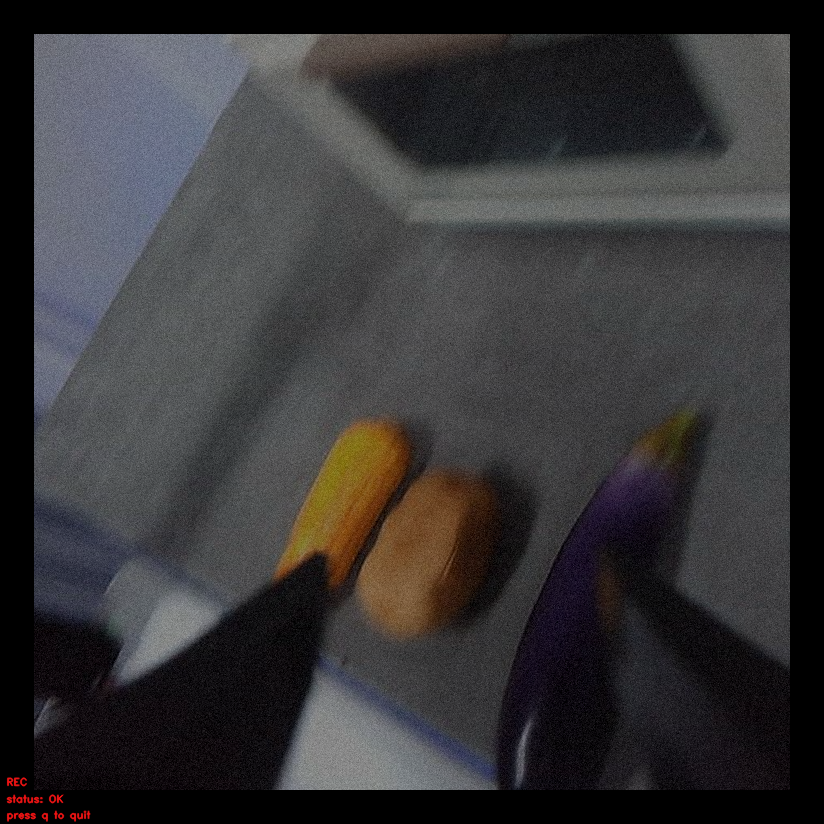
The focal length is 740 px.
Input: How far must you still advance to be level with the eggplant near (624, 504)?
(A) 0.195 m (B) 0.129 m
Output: A
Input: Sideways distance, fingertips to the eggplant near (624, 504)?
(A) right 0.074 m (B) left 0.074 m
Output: A
